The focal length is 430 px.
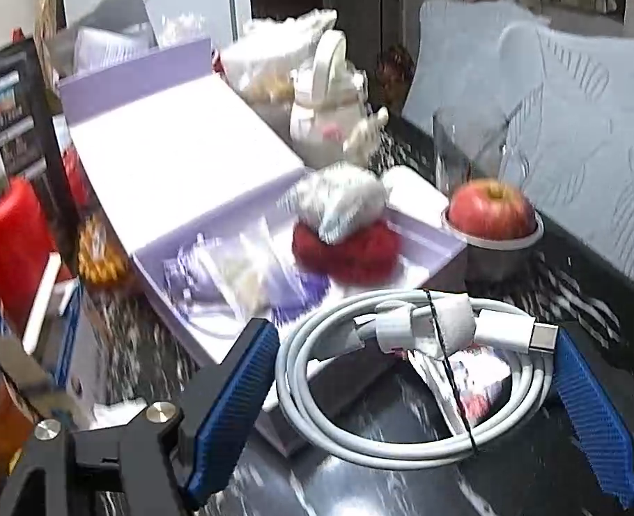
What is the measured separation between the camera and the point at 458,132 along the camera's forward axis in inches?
16.12

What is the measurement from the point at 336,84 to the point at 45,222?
13.64 inches

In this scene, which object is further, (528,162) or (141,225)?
(528,162)

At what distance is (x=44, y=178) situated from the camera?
0.41m

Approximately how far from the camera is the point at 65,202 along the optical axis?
0.44 meters

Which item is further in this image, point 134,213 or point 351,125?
point 351,125

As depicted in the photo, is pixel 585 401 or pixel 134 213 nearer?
pixel 585 401

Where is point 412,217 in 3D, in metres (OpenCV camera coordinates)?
(0.088, -0.037, 0.388)

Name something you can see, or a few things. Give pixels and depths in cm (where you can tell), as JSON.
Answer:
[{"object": "coiled white cable", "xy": [412, 387]}, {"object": "open lilac box", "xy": [273, 226]}, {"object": "red container", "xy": [5, 240]}, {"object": "metal bowl", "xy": [500, 261], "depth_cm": 34.7}]

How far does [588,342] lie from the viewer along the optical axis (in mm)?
91

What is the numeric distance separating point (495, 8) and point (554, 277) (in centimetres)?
76.4

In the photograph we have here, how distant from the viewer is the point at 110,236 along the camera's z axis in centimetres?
42.2

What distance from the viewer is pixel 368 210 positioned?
1.265ft

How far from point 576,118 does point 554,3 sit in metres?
2.03

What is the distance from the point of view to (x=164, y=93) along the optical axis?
512mm

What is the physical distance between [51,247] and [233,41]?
0.88m

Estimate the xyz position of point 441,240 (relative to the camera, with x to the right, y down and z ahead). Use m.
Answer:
(0.110, -0.015, 0.370)

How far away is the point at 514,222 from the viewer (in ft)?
1.09
